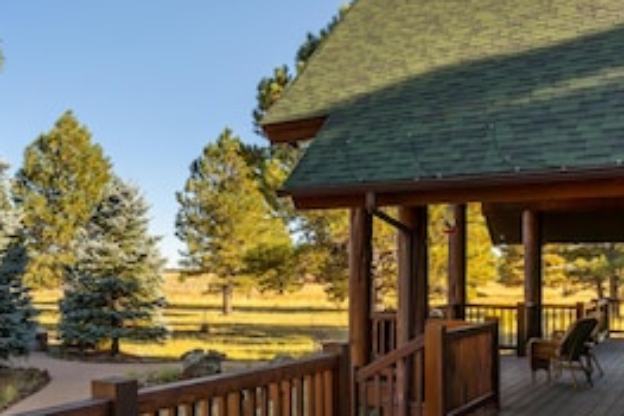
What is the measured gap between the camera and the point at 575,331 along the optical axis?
29.5 ft

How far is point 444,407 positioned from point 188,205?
1764cm

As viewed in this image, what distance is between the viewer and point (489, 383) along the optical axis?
7461mm

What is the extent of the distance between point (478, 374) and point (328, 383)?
3.44 m

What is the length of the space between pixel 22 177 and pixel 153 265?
37.7 ft

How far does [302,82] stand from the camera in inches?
384

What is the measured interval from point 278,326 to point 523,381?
48.5 feet

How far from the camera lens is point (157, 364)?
13598mm

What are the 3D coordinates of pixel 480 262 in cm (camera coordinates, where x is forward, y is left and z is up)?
(1963, -418, -152)

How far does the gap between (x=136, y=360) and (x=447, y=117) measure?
9398 millimetres

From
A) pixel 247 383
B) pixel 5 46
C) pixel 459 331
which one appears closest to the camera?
pixel 247 383

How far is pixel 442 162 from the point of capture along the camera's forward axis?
698cm

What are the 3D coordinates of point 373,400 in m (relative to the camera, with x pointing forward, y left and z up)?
(7.80, -0.62, -2.12)

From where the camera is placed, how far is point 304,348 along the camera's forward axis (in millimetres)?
17263

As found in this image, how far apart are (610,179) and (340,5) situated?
1153cm

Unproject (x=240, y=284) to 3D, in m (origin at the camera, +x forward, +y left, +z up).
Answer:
(22.24, 2.37, -2.47)

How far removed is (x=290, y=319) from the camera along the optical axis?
27456 millimetres

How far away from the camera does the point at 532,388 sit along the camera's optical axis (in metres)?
9.06

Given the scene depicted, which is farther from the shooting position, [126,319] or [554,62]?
[126,319]

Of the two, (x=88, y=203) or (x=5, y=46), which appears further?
(x=88, y=203)

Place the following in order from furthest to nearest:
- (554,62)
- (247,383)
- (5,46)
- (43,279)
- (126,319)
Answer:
1. (43,279)
2. (126,319)
3. (5,46)
4. (554,62)
5. (247,383)

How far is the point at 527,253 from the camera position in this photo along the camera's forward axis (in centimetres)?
1191

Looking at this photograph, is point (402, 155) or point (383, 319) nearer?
point (402, 155)
